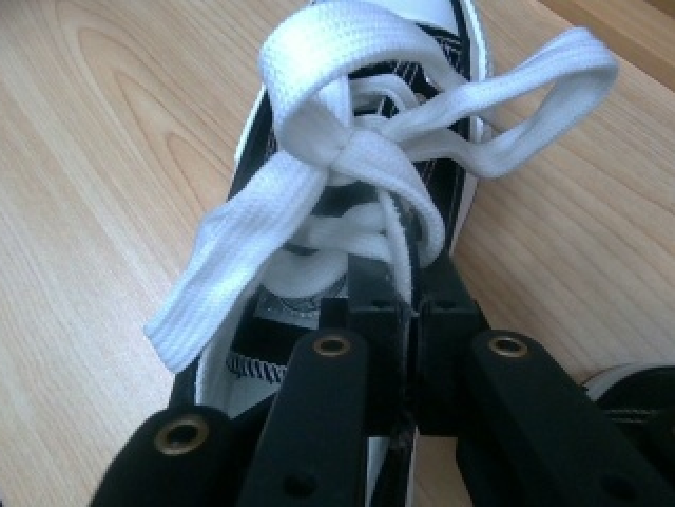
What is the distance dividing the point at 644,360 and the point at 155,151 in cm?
21.1

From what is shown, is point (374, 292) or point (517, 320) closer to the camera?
point (374, 292)

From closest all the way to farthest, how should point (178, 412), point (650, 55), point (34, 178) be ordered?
point (178, 412) → point (650, 55) → point (34, 178)

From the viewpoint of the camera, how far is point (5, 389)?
0.177 metres

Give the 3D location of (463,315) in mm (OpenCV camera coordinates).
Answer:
(21, 11, 78)

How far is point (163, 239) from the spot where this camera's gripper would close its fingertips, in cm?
11.5

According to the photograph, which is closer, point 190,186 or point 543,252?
point 543,252

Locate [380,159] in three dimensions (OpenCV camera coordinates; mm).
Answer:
(9, -18, 90)

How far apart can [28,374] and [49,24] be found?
7.18 inches

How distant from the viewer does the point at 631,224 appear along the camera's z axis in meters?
0.171

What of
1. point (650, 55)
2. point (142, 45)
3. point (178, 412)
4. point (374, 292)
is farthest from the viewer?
point (142, 45)

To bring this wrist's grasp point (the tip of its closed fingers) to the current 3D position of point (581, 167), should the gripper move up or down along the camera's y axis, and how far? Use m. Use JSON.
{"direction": "up", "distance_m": 0.041}

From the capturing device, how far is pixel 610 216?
0.569 feet

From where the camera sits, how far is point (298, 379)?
65 millimetres

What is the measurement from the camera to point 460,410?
0.255 feet

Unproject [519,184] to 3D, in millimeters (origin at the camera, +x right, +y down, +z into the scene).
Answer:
(73, -27, 182)

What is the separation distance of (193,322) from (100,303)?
4.39 inches

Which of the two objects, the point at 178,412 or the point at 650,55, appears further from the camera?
the point at 650,55

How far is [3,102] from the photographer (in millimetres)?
227

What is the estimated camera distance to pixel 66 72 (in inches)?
9.02

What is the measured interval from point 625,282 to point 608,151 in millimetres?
56

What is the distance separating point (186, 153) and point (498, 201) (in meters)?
0.135

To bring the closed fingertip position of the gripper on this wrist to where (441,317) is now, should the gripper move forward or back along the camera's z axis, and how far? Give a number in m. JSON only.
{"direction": "back", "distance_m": 0.034}

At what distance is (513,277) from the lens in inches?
6.67

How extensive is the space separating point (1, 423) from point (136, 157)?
0.384 ft

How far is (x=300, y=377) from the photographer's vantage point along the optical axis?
65 mm

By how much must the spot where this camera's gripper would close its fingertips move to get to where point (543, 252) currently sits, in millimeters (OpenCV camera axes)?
(67, -7, 59)
